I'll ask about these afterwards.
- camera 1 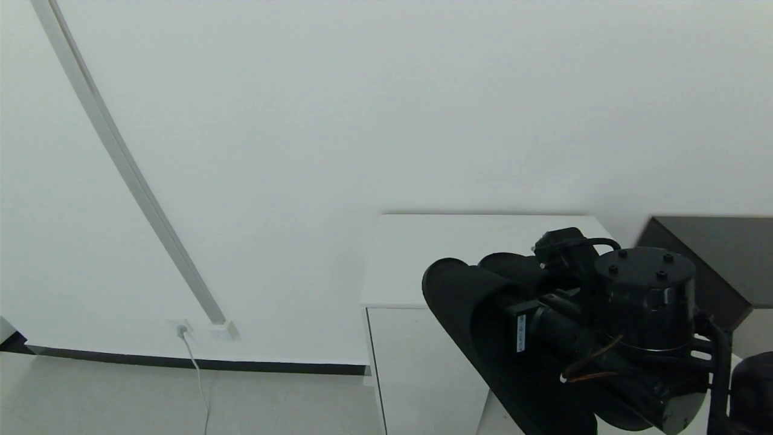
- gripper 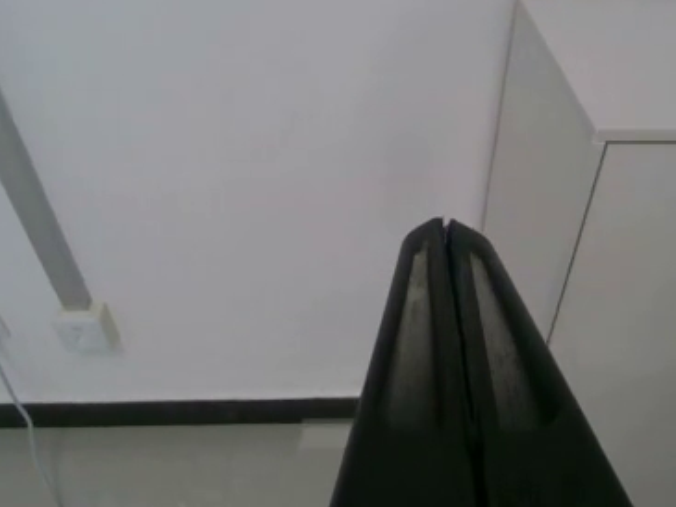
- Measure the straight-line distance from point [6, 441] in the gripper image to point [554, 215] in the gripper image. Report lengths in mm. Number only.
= 1039
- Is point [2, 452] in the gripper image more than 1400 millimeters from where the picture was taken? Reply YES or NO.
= NO.
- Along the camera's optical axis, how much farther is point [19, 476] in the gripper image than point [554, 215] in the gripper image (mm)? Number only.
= 577
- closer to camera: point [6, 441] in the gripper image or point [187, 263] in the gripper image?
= point [187, 263] in the gripper image
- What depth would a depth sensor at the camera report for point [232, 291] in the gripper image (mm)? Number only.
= 887
